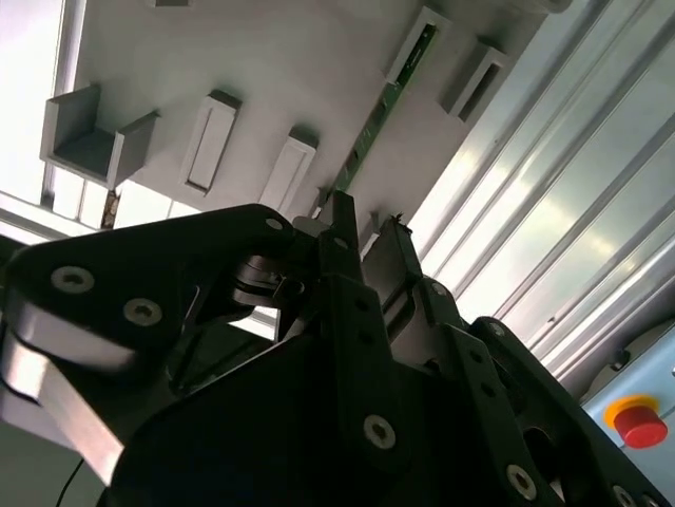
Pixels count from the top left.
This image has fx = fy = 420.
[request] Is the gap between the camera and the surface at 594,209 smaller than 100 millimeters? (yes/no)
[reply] no
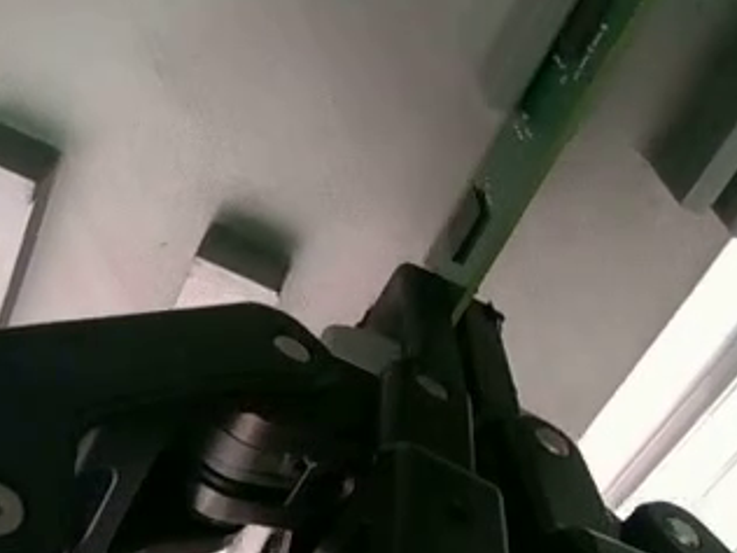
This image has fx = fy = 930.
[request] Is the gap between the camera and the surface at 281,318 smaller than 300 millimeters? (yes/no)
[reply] yes
